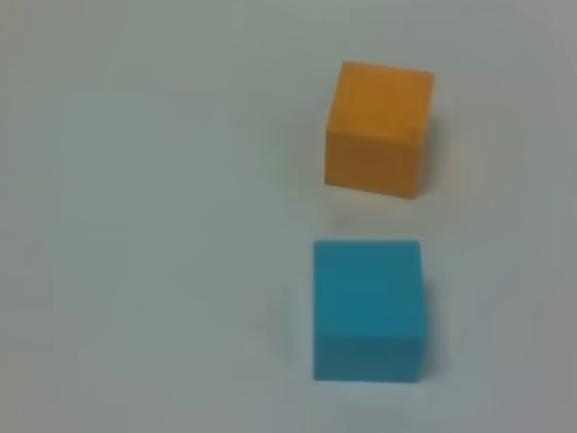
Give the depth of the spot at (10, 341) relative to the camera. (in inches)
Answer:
15.8 in.
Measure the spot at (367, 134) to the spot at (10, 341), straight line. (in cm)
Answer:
16.9 cm.
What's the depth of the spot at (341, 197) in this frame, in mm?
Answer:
442 mm.
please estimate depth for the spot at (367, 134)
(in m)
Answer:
0.412 m.
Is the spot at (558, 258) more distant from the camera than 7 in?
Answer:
Yes.
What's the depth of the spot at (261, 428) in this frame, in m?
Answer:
0.379 m.
